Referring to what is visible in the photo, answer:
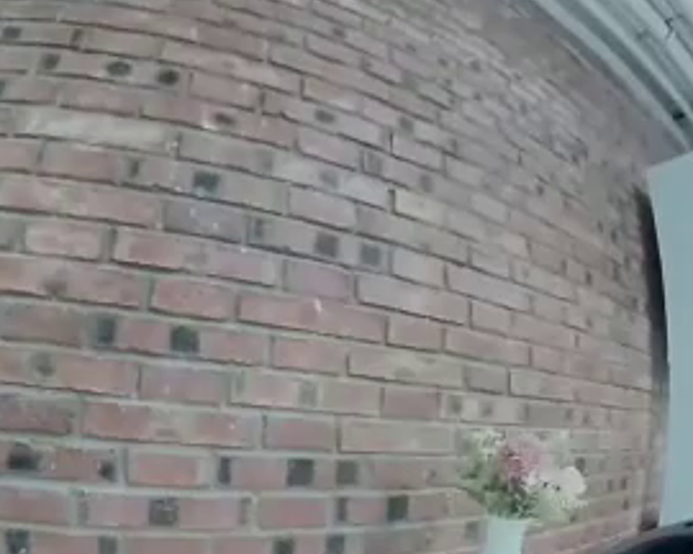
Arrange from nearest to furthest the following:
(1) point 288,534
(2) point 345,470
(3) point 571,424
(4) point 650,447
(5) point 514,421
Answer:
(1) point 288,534, (2) point 345,470, (5) point 514,421, (3) point 571,424, (4) point 650,447

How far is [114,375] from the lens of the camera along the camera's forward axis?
442mm

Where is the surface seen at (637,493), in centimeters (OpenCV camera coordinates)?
(94.6, 61.5, 95.5)

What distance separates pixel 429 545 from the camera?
0.580 metres

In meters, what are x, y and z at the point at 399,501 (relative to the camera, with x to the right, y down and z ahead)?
(0.097, 0.371, 0.576)

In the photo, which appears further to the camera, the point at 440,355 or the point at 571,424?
the point at 571,424

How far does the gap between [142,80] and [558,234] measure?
3.174ft

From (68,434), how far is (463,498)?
675mm

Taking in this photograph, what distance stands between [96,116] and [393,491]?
0.768 metres

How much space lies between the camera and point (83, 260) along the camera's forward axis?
46.6 centimetres

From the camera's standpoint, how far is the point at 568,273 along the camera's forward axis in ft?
3.141

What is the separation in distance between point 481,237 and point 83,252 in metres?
0.727

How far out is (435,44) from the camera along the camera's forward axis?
95.1 cm

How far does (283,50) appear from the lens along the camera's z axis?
0.725 metres

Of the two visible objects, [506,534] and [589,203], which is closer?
[506,534]

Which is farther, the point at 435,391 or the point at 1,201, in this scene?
the point at 435,391

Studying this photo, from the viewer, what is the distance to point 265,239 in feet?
1.955

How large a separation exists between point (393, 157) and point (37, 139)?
60.5 centimetres

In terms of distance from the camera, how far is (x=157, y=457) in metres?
0.434

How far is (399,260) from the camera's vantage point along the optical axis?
70.3 cm

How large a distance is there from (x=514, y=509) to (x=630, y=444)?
858mm

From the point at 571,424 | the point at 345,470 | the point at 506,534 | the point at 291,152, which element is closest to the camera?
the point at 506,534

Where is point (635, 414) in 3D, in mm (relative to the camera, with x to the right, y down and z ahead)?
(896, 366, 1007)
